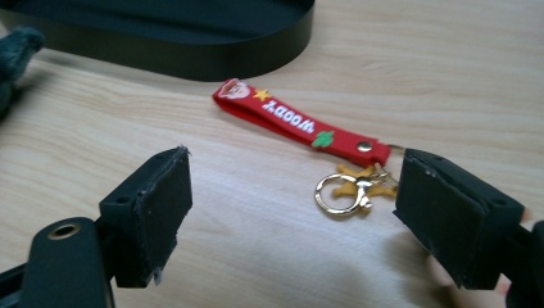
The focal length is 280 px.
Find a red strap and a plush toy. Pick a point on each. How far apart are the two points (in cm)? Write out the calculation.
Red strap: at (248, 102), depth ≈ 16.5 cm
Plush toy: at (21, 44), depth ≈ 18.1 cm
Gap across the image ≈ 15.5 cm
Depth gap = 18.1 - 16.5 = 1.6 cm
Total distance = √(gap across the image² + depth gap²) = √(15.5² + 1.6²) = 15.6 cm
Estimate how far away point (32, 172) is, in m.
0.153
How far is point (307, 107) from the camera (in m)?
0.183
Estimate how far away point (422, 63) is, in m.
0.212
